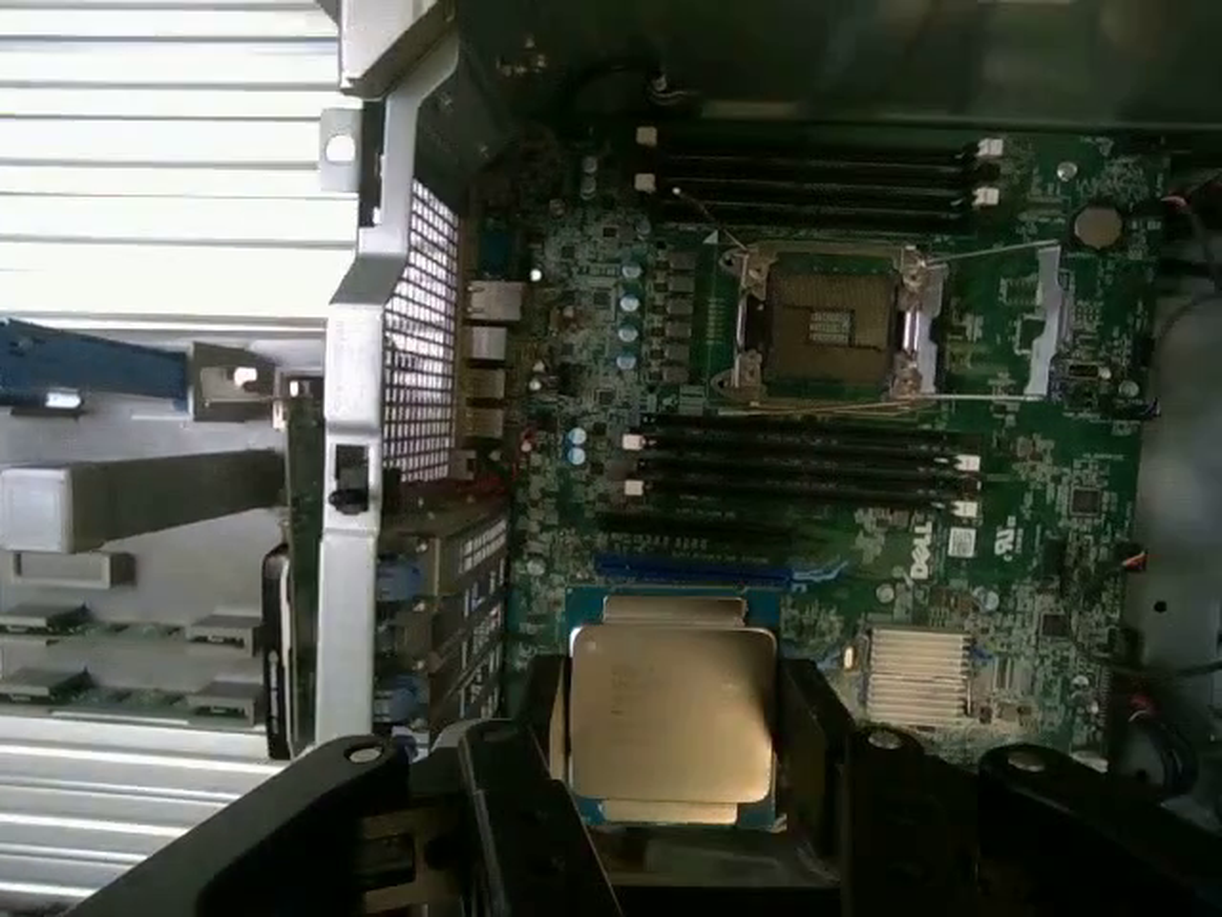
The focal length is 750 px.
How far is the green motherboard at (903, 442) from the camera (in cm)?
34.5
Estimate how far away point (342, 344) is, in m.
0.210
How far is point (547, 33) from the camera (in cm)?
27.8
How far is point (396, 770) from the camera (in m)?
0.096
